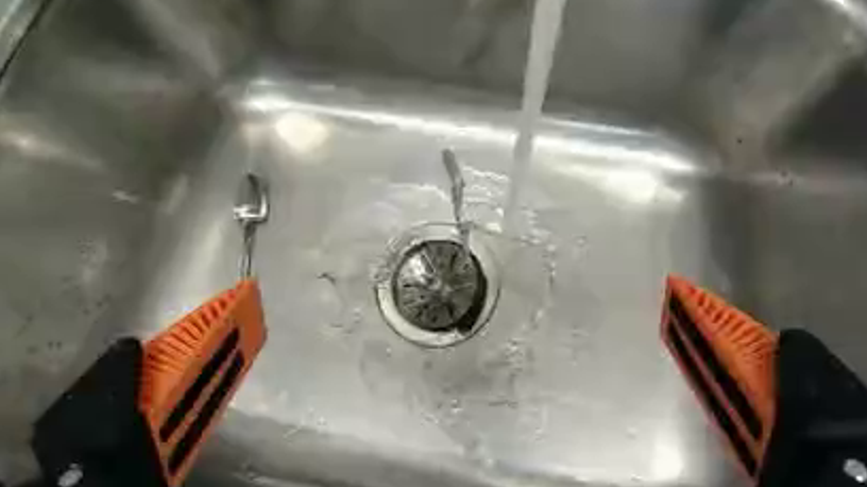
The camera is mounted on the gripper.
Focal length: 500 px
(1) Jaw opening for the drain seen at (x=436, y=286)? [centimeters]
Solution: 10.9
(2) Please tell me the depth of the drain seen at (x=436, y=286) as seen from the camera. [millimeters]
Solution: 463
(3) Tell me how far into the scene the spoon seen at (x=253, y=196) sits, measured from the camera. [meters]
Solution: 0.477
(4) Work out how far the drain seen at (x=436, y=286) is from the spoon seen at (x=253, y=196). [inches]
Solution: 7.6
